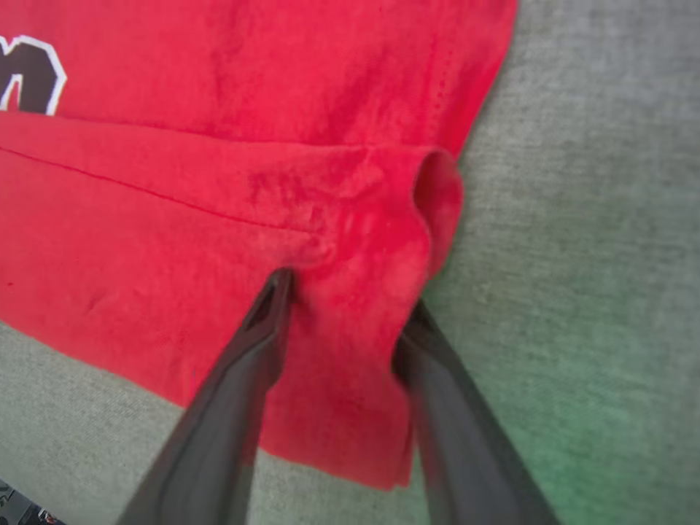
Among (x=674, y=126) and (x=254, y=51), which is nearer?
(x=674, y=126)

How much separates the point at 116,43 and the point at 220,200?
2.79 inches

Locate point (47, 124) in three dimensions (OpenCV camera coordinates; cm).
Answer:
(-11.7, -5.4, 12.8)

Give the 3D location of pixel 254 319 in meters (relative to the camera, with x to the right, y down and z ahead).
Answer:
(-0.023, 0.014, 0.086)

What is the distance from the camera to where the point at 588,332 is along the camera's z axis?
0.082 m

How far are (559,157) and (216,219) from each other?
0.094 meters

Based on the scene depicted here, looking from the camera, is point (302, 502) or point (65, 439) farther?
point (65, 439)

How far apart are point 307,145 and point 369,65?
0.026 meters

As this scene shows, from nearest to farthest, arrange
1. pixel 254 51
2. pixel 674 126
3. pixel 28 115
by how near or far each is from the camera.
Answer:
pixel 674 126
pixel 254 51
pixel 28 115

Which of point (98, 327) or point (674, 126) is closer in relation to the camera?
point (674, 126)

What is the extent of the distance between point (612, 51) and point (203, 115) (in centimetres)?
10.9

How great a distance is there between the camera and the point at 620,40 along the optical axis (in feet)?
0.248

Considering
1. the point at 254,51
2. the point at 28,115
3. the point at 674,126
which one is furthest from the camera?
the point at 28,115

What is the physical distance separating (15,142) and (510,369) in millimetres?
197

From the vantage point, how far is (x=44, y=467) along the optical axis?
0.495 feet

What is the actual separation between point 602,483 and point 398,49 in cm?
11.6

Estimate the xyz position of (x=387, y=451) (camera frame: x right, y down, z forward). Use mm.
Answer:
(11, 53, 101)

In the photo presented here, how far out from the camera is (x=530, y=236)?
3.25 inches

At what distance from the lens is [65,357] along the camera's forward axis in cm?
14.1

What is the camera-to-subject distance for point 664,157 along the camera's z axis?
7.5 centimetres

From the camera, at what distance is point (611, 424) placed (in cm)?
8.2

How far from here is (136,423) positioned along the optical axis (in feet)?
0.428

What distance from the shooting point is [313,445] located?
0.108 meters
